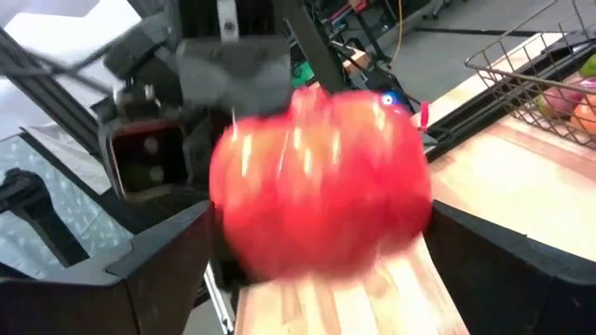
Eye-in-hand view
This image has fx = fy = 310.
What's the distance between the gripper's fingertips and the round red toy fruit seen at (319, 181)? Roughly is fine.
1 inch

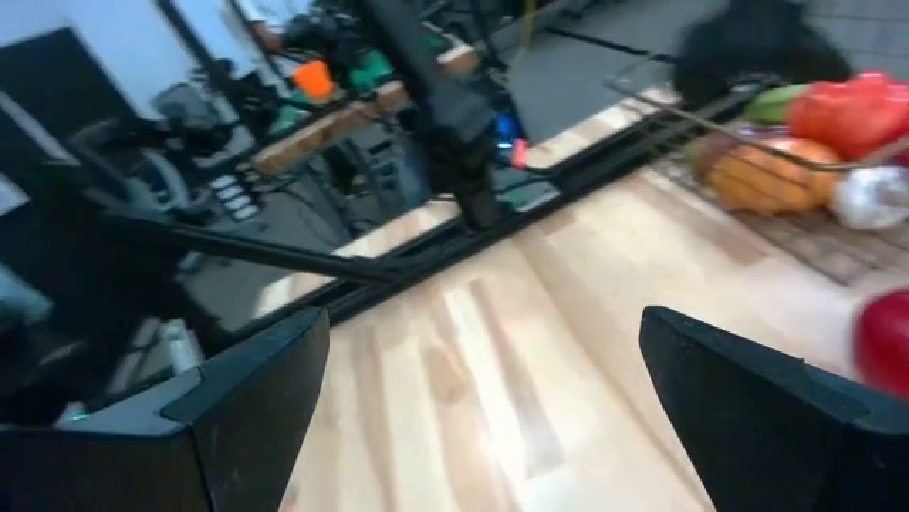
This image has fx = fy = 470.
What's the distance between the gripper's fingertips and the round red toy fruit seen at (882, 322)? Roughly is fine.
10 inches

